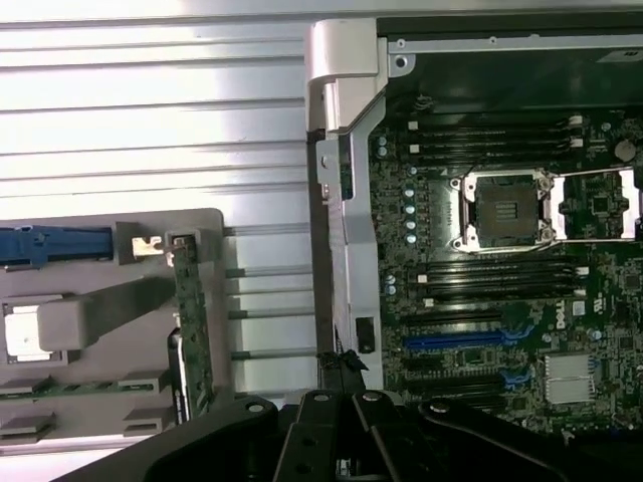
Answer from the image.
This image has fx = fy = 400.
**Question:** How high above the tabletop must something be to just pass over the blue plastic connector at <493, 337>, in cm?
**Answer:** 3.2

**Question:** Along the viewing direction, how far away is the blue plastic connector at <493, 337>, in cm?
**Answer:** 35.7

